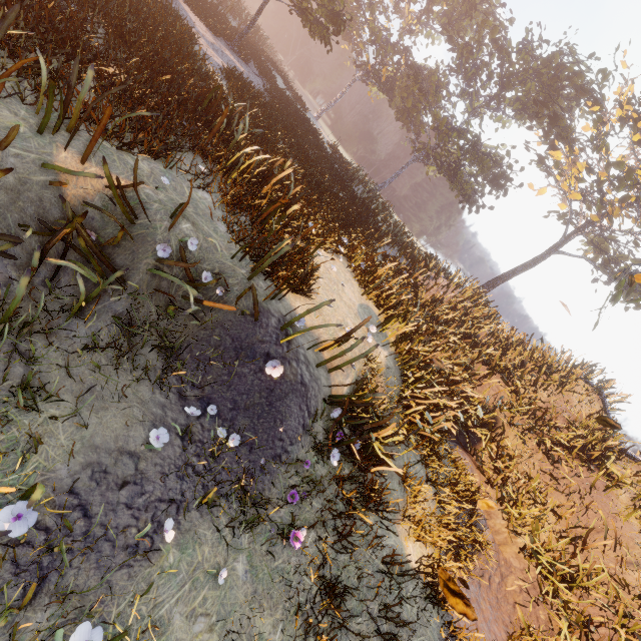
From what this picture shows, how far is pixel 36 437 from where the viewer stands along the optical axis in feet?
9.82

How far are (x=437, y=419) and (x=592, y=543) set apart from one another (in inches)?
254

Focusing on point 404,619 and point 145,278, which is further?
point 404,619

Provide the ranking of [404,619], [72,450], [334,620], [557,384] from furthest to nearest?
1. [557,384]
2. [404,619]
3. [334,620]
4. [72,450]

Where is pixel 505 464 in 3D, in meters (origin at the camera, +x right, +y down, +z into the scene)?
(6.08, 4.73, 10.55)

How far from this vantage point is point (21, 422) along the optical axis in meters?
3.12

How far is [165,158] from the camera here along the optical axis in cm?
577

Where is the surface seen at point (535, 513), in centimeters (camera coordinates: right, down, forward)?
(677, 607, 1009)

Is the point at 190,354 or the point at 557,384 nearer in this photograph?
the point at 190,354

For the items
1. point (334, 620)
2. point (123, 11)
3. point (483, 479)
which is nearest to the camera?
point (334, 620)

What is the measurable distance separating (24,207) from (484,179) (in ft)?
120

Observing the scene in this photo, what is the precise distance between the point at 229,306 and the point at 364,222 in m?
11.7

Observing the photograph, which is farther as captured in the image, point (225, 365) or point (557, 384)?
point (557, 384)

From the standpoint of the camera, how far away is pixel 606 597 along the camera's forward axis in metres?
8.23

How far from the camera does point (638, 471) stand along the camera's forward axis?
12828mm

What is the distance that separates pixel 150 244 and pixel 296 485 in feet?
13.4

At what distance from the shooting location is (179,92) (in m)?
7.26

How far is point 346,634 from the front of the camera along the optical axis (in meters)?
4.29

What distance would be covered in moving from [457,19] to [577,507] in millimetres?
41768

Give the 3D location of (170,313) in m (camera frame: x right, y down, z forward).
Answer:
(-2.29, -0.10, 4.90)

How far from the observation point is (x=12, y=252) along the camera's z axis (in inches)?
150

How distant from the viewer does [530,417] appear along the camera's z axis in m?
12.6

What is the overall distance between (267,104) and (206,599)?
16.4 meters
